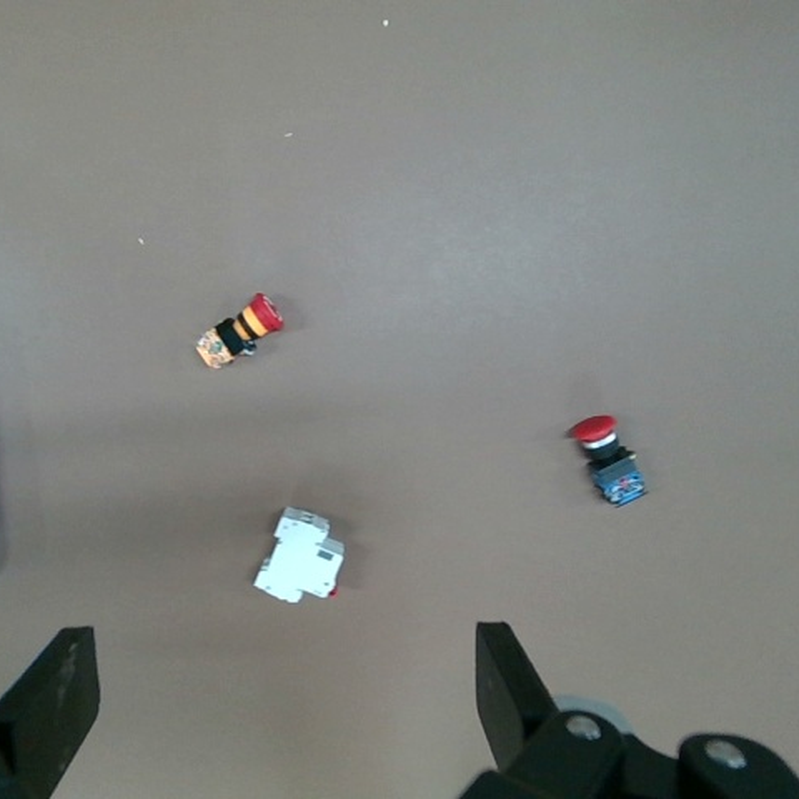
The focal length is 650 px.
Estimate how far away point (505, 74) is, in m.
0.559
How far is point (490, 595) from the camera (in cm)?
62.2
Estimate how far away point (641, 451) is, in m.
0.595
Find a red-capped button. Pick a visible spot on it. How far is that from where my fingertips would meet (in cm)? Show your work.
Where the fingertips would meet: at (286, 636), depth ≈ 16.4 cm
Red-capped button: at (593, 428), depth ≈ 57.1 cm
Ahead = object depth − fingertip depth = 57.1 − 16.4 = 40.7 cm
Right of the fingertips ≈ 24.6 cm
Down from the fingertips ≈ -3.6 cm
Total distance = √(ahead² + right² + down²) = √(40.7² + 24.6² + (-3.6)²) = 47.7 cm
